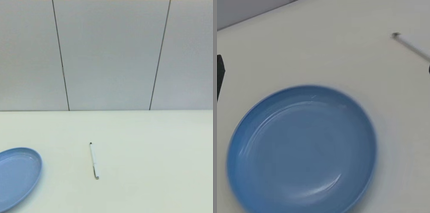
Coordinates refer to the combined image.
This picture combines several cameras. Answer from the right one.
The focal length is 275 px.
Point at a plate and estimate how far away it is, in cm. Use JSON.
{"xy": [301, 150], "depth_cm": 37.7}
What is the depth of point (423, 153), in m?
0.349
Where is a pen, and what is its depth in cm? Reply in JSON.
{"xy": [411, 46], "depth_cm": 47.1}
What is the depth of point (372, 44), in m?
0.493
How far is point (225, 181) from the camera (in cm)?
37.5
